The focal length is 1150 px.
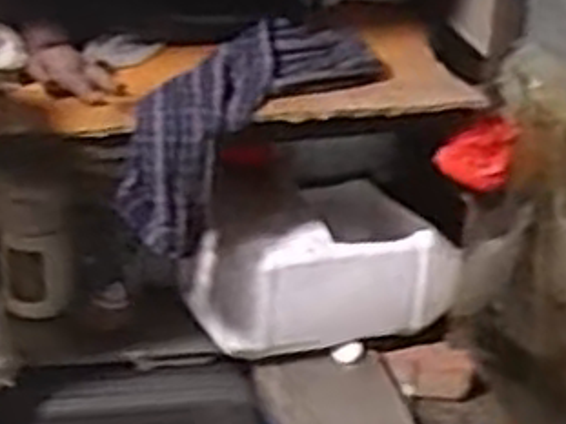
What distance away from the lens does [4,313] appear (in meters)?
1.187

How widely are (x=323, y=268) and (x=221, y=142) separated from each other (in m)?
0.203

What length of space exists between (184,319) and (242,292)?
0.094 meters

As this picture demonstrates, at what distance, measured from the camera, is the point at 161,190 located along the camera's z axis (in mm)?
987

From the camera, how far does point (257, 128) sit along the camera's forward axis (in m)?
1.003

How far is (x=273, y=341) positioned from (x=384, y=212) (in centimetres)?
19.1

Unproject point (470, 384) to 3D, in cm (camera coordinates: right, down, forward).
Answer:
(19.3, 17.9, 121.6)

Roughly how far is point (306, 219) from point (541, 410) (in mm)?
288

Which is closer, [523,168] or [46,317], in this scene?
[523,168]

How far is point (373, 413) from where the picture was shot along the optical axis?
1.162 meters

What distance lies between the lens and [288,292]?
113.5cm

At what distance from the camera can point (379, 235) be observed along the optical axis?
116.8 cm

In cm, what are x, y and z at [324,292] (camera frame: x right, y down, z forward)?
(4.1, 8.0, 115.5)

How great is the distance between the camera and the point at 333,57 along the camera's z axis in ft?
3.636

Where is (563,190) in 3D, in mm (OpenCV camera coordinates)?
(261, -21, 1100)

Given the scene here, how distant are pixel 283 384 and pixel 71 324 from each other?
227 millimetres

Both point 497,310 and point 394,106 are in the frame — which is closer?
point 394,106

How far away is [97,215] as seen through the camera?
1.199m

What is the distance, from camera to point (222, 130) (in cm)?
99.9

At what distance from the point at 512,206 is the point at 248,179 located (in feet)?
1.130

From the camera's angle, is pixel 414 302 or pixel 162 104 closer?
pixel 162 104
